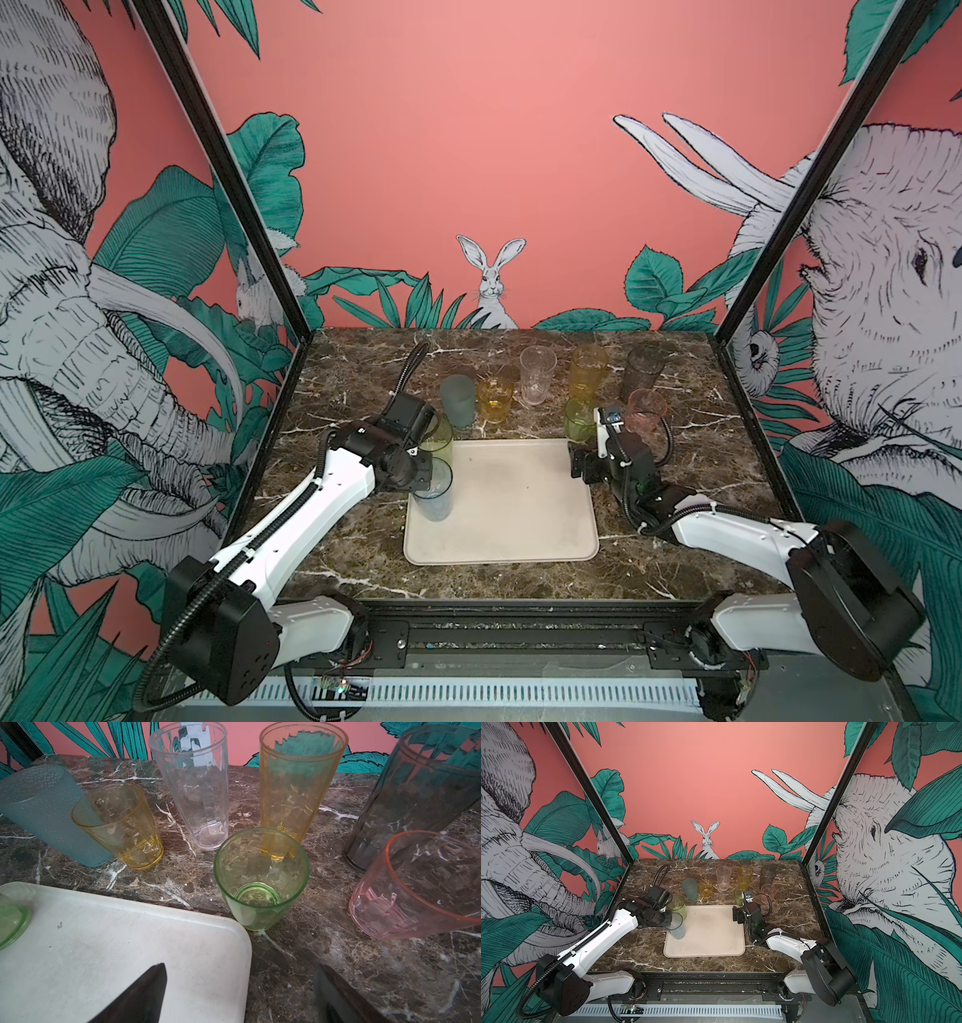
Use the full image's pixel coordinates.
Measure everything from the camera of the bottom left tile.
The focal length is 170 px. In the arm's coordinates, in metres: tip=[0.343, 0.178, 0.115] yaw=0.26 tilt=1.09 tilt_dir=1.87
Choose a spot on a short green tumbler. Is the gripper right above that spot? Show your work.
Short green tumbler: at (260, 883)
Spot straight below the gripper: (243, 989)
Gap right in the image ≈ 0.026 m
Gap up in the image ≈ 0.117 m
Image right, in the arm's axes = (cos(yaw), sin(yaw)) = (cos(0.26), sin(0.26)) = (0.966, 0.257)
Image up, in the arm's axes = (-sin(yaw), cos(yaw)) = (-0.257, 0.966)
Move = gap right × image right + gap up × image up = 0.026 × (0.966, 0.257) + 0.117 × (-0.257, 0.966) = (-0.005, 0.120) m
New position = tip + move = (0.343, 0.178) + (-0.005, 0.120) = (0.338, 0.298) m
Length of the move = √((-0.005)² + 0.120²) = 0.120 m
Lined up (within 0.02 m)? 0.120 ≥ 0.02, so no
